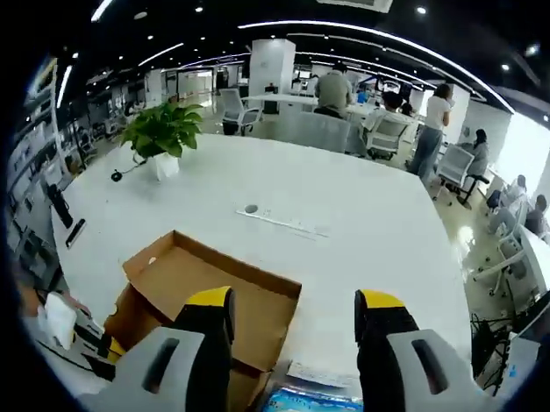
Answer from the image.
Input: I'd like to know the distance between the surface at (338, 260) and the surface at (372, 197). Report lengths in cm. Number only.
Output: 29.6
Input: What's the camera's distance to the surface at (283, 272) in cm? Number only.
Output: 36.5
Input: How far into the scene is the surface at (165, 178), counting from the camera in cm? Number only.
Output: 54.9
Input: Find the distance between the surface at (214, 280) and the camera. Report lengths in cm. Number only.
Output: 28.9
